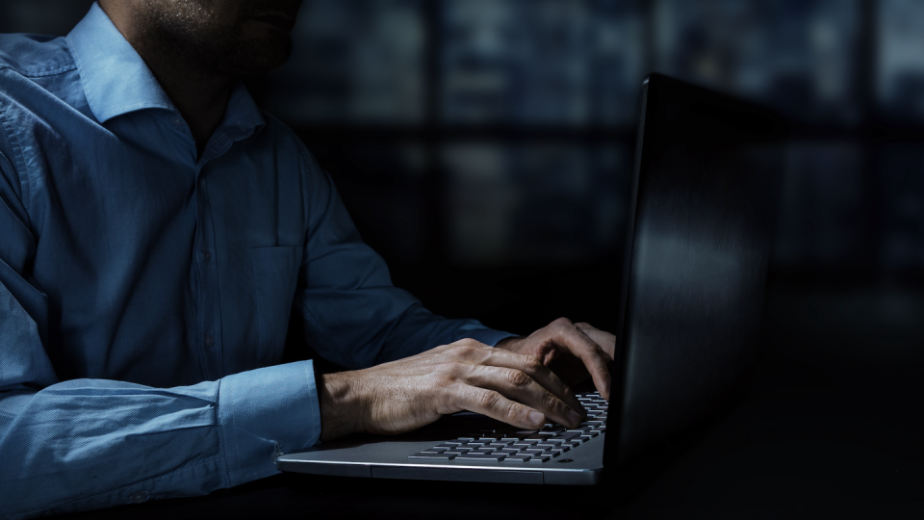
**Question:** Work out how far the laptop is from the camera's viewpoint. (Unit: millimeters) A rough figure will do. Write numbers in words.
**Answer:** seven hundred eighty millimetres

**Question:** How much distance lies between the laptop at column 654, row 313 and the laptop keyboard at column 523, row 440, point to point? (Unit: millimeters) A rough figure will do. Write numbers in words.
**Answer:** one hundred fifty-nine millimetres

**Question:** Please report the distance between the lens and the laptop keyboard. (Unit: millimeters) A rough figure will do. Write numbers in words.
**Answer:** eight hundred seventy-two millimetres

